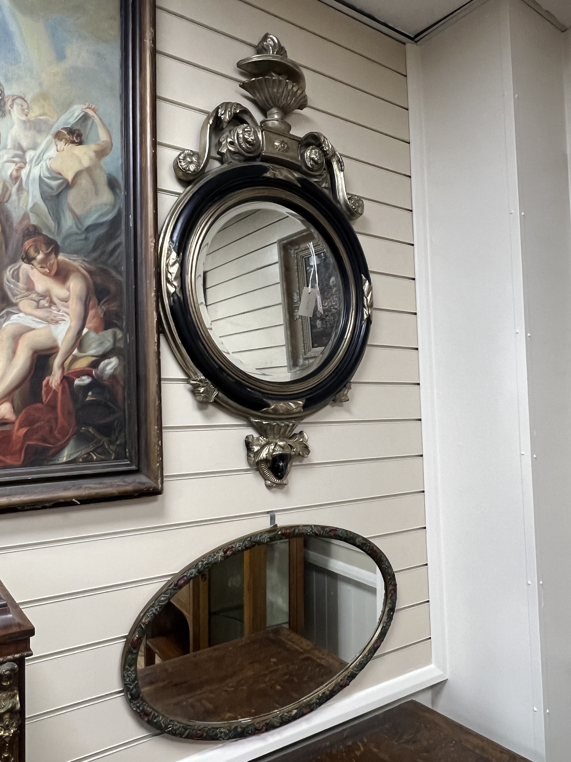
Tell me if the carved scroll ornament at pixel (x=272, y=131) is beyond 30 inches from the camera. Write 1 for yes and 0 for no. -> 1
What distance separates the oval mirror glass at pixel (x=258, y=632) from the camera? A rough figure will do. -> Looks like 172 centimetres.
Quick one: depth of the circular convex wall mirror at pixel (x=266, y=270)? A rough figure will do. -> Depth: 177 centimetres.
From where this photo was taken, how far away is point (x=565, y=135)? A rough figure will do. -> Estimated at 205 centimetres.
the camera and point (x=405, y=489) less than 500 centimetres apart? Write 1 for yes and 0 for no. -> 1
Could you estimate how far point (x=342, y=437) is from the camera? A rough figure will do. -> Maybe 190 centimetres.
